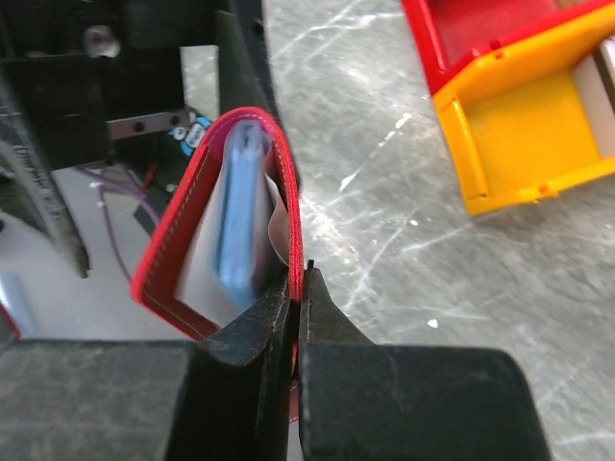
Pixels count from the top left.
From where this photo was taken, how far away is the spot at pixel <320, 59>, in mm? 443 mm
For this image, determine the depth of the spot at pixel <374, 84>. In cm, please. 41.9 cm
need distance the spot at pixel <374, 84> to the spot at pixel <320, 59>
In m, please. 0.076 m
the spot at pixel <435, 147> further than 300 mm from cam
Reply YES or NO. YES
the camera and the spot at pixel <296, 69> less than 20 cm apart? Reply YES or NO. NO
